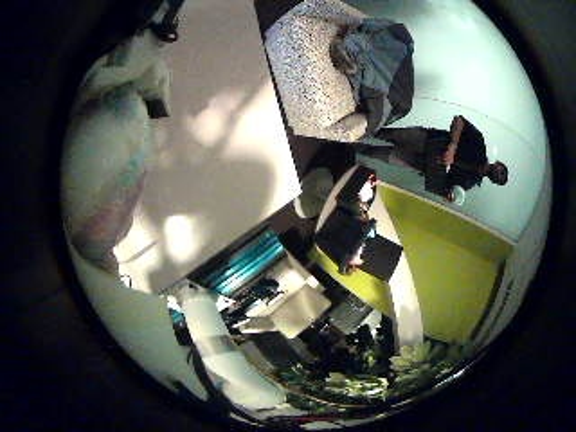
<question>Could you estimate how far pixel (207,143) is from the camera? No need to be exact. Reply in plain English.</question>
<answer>The camera is 14 cm from pixel (207,143).</answer>
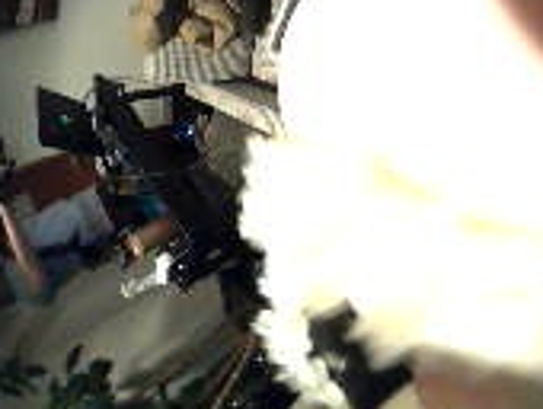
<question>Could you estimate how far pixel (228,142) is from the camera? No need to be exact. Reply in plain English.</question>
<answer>The camera is 115 cm from pixel (228,142).</answer>
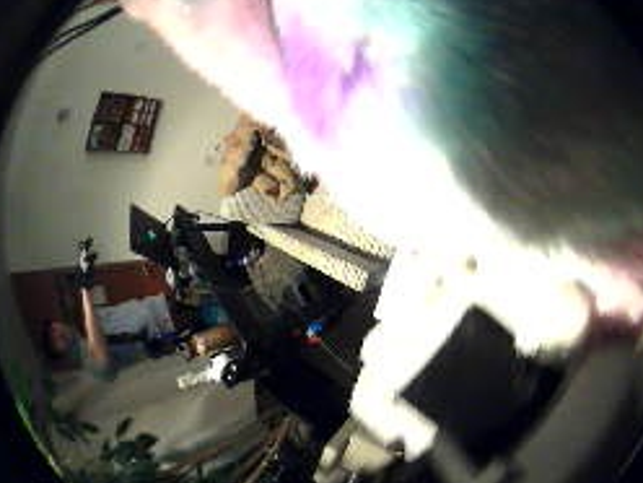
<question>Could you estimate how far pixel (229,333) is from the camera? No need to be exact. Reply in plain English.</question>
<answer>The camera is 61 cm from pixel (229,333).</answer>
